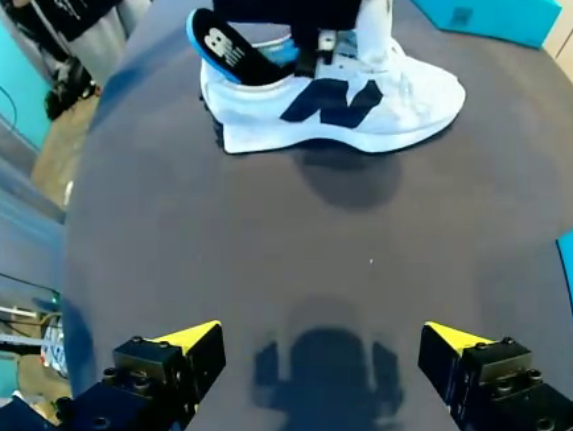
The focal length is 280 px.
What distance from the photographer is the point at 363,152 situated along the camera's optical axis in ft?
0.942

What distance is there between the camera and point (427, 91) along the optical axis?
9.37 inches

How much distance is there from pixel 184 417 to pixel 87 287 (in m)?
0.299

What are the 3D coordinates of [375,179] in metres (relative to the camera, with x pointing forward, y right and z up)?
(0.274, 0.091, 0.038)

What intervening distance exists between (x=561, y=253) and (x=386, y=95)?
28.2 cm

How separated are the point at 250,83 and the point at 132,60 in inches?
15.85

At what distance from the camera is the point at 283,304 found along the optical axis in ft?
0.793

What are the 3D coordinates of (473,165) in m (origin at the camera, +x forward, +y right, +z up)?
(0.265, 0.213, 0.060)

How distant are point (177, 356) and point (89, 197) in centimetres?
35.8

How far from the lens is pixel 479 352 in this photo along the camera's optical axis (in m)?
0.066

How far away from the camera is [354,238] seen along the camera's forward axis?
10.03 inches

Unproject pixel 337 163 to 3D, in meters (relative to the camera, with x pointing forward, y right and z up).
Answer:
(0.286, 0.053, 0.055)

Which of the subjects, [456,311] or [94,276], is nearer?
[456,311]

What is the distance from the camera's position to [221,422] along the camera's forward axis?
0.680 ft

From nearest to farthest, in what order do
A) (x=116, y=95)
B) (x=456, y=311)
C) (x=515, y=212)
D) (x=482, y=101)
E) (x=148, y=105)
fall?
(x=456, y=311) → (x=515, y=212) → (x=482, y=101) → (x=148, y=105) → (x=116, y=95)

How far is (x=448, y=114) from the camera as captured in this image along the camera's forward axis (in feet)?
0.808

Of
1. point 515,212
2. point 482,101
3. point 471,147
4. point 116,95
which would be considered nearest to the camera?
point 515,212

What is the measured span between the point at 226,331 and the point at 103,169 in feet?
0.949

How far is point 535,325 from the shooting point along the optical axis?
0.189m

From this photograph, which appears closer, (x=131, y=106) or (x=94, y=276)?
(x=94, y=276)

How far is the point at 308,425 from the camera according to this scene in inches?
7.79

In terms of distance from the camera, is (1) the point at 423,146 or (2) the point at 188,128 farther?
(2) the point at 188,128

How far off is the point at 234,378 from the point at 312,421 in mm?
81
